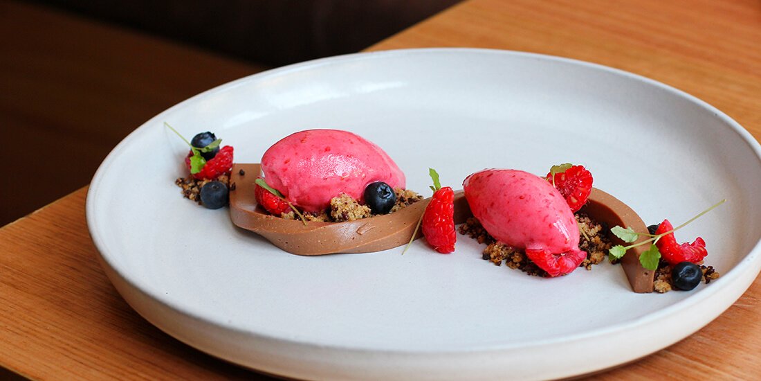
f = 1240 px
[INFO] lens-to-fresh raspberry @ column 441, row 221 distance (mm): 497
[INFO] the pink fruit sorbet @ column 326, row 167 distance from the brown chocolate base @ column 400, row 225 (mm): 41
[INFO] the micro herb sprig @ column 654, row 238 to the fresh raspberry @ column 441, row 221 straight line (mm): 84
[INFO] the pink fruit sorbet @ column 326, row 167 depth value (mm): 521
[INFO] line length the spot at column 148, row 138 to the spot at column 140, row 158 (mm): 12
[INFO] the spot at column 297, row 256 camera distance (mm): 502
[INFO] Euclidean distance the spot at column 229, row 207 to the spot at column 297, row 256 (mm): 52
